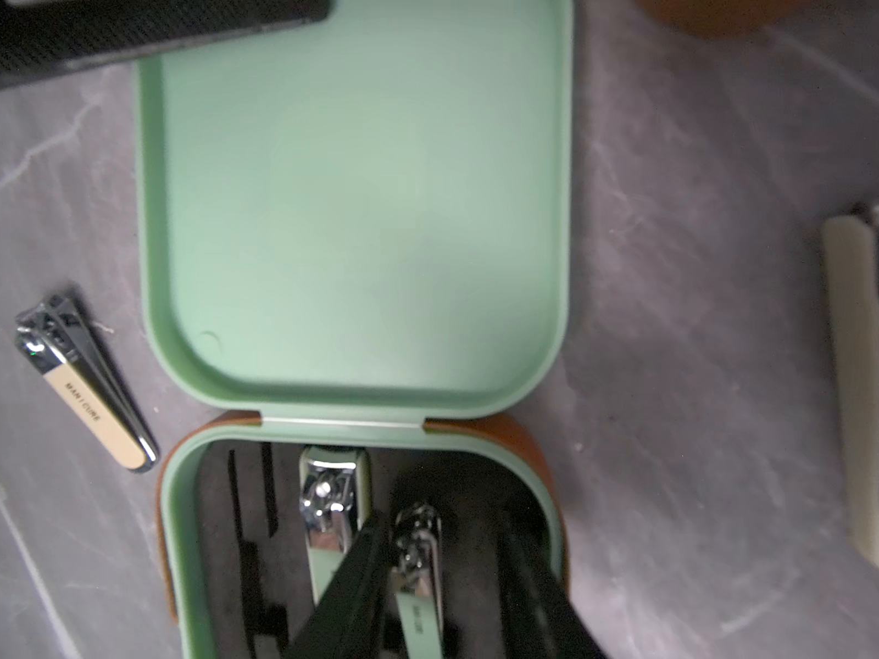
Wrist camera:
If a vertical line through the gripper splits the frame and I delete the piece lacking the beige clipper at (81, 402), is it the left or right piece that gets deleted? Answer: Right
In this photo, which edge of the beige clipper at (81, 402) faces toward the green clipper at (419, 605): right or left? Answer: Right
